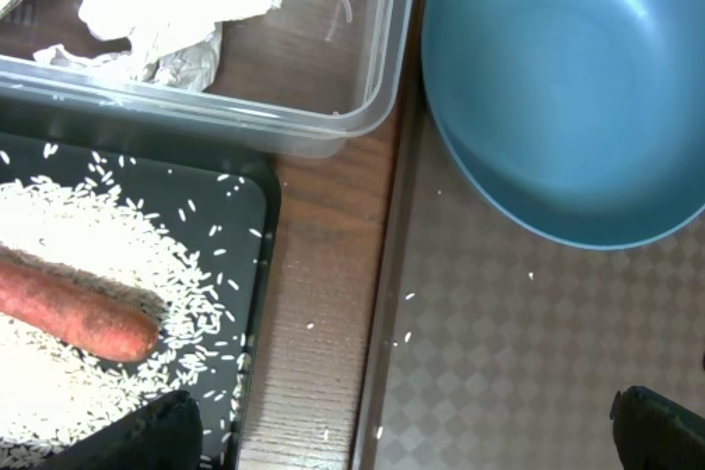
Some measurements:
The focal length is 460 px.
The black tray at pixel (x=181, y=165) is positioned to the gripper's left.
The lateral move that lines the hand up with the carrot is 148 mm to the left.
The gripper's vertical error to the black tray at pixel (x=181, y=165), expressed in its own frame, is 7 mm up.
